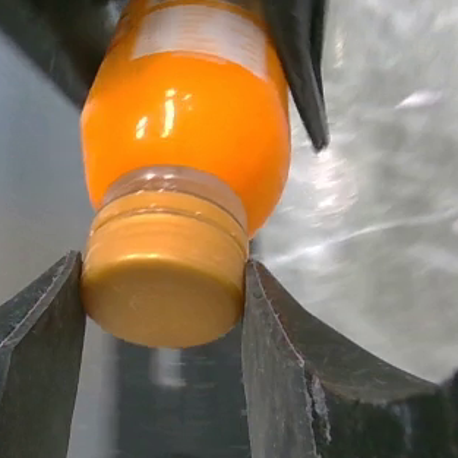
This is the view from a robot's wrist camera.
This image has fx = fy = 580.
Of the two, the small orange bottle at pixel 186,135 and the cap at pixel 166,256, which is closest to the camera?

Of the small orange bottle at pixel 186,135 and the cap at pixel 166,256, the shallower in depth is the cap.

